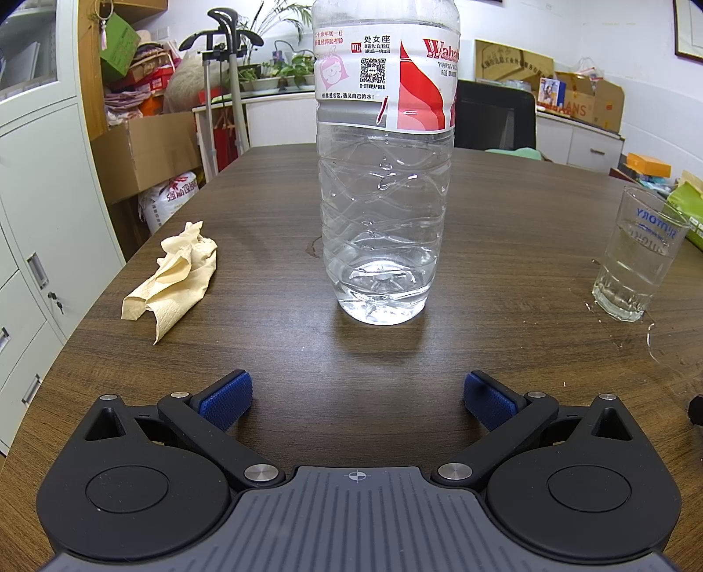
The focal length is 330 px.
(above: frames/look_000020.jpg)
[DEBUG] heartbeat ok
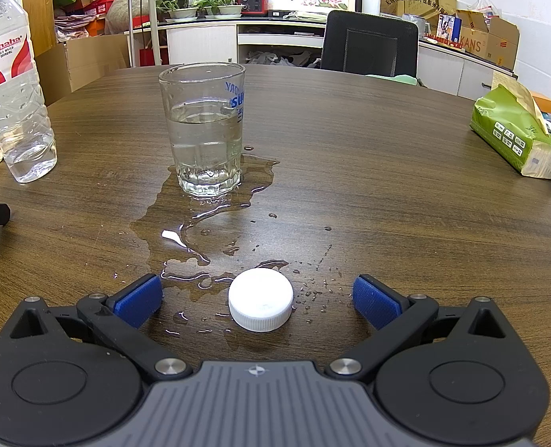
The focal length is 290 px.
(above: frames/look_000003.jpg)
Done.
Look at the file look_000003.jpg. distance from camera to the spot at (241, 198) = 8.7 inches
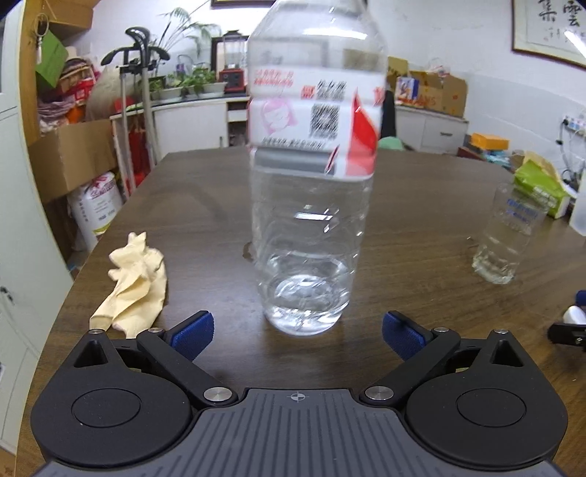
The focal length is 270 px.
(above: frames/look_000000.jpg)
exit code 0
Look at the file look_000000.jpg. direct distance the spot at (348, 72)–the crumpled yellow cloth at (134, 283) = 7.5 inches
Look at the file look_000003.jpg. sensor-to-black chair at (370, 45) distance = 45.7 inches
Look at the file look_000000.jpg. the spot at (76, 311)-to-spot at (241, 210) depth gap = 6.0 inches
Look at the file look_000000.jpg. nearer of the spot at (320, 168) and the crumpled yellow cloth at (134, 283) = the spot at (320, 168)
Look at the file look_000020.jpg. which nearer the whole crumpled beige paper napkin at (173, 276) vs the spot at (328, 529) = the spot at (328, 529)
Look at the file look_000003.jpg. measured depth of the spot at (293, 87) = 17.6 inches
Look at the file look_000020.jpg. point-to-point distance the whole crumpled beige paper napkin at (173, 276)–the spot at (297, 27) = 80.5 inches
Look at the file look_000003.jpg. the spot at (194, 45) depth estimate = 55.3 inches
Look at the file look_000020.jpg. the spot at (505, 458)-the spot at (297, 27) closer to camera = the spot at (505, 458)
